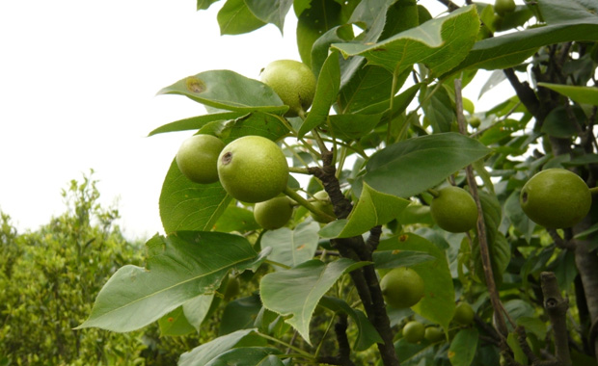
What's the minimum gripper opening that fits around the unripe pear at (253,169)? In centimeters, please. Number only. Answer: 3.8
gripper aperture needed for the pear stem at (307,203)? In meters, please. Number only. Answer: 0.004
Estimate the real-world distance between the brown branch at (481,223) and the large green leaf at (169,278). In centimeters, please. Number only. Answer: 23.5
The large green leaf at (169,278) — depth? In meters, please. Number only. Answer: 0.457
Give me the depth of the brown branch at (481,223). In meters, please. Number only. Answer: 0.570
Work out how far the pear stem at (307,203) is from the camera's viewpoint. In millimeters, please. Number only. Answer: 467
